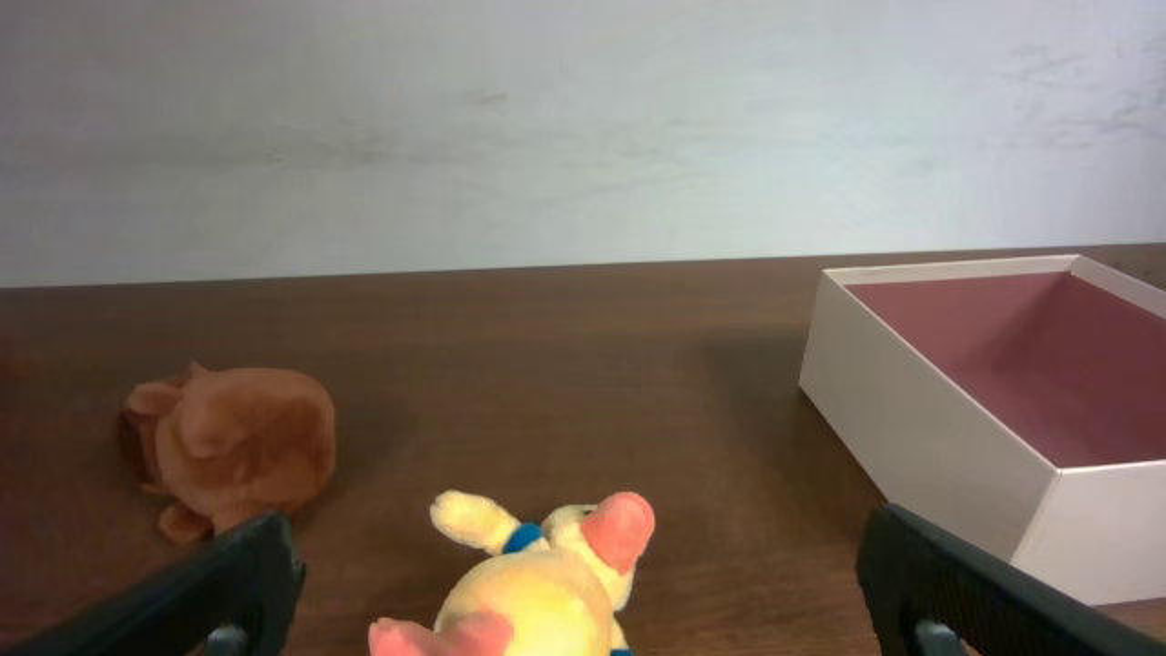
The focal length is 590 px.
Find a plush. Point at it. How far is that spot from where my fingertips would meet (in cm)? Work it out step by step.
Where the fingertips would meet: pixel (579, 538), depth ~ 9.5 cm
Plush: pixel (237, 425), depth ~ 29.0 cm
Ahead = object depth - fingertip depth = 29.0 - 9.5 = 19.5 cm
Right of the fingertips ~ -17.1 cm
Down from the fingertips ~ 1.4 cm
Straight-line distance = sqrt(ahead**2 + right**2 + down**2) = sqrt(19.5**2 + (-17.1)**2 + 1.4**2) = 26.0 cm
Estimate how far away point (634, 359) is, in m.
0.459
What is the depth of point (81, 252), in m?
0.554
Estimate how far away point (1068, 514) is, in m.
0.242
